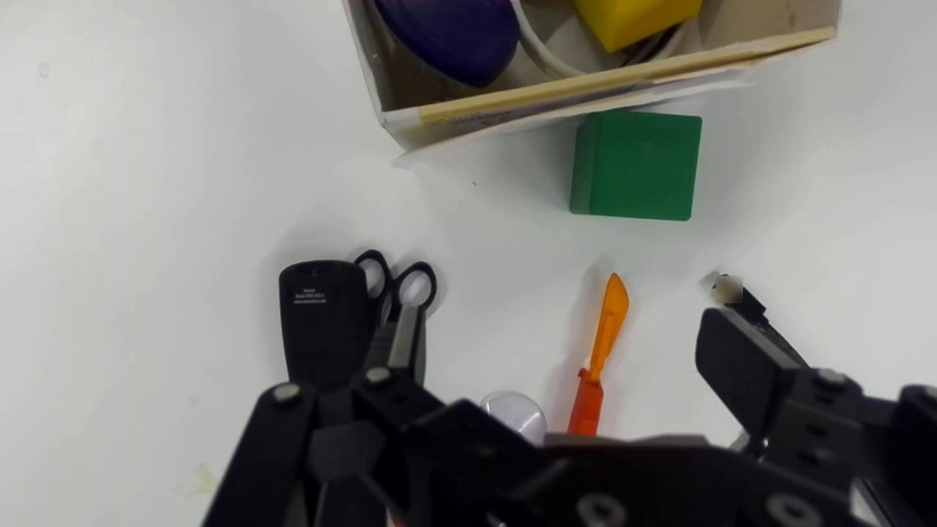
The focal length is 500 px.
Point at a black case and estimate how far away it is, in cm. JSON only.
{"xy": [323, 315], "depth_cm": 26.5}
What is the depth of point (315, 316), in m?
0.266
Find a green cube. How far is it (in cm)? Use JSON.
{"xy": [645, 167], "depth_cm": 23.7}
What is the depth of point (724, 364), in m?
0.143
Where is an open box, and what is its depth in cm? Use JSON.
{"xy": [512, 106], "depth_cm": 19.6}
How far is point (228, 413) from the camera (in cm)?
30.3
